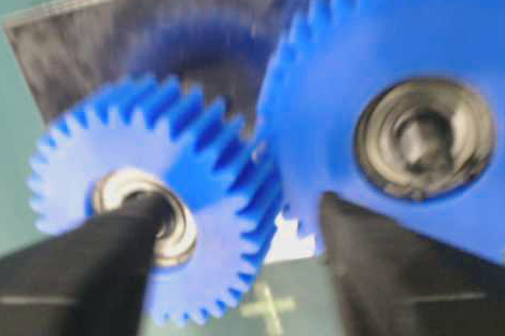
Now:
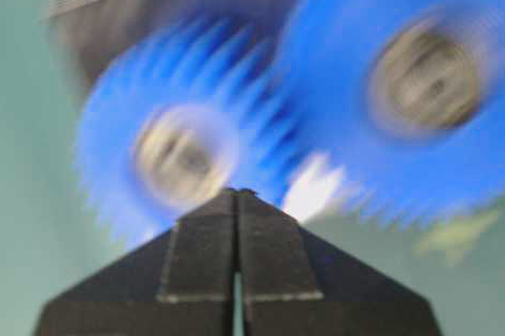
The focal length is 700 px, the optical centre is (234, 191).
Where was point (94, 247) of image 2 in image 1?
hidden
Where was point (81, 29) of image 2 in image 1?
[44, 48]
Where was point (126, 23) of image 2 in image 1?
[94, 44]
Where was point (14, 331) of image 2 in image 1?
out of view
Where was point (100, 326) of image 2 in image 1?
on the gripper
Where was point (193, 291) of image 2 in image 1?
on the gripper
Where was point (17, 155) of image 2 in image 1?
out of view
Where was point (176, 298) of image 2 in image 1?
on the gripper
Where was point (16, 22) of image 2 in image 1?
out of view
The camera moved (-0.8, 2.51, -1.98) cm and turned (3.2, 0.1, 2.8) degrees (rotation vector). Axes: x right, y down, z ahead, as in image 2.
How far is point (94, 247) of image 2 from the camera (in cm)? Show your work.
Same point in image 1: hidden, so can't triangulate
Depth ≈ 29.7 cm
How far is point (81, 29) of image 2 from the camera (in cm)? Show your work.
Same point in image 1: (44, 48)
Lens distortion: small
Without the rotation = (44, 48) rotated by (-3.2, -0.1, -2.8) degrees = (39, 98)
Shift in y = 98 - 29 = 69 px
Pixels from centre = 98 - 191 = -93 px
Depth = (focal length × move down - pixels from centre × move ahead) / shift = (700 × 2.51 - (-93) × (-1.98)) / 69 = (1757 - 184.14) / 69 = 1572.86 / 69 = 22.8 cm
